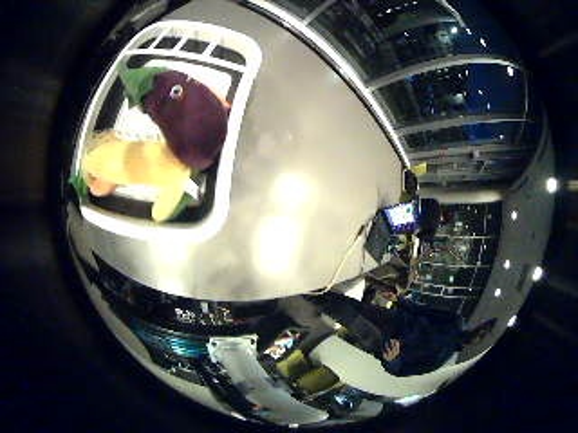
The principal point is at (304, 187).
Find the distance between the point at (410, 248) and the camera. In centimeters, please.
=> 270.1cm
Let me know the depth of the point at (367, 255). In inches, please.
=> 26.7in
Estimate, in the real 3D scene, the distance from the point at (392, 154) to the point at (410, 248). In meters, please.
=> 3.235m
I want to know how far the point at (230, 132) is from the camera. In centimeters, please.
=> 17.2cm
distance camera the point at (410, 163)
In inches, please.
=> 130.9in
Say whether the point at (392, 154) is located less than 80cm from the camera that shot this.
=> no
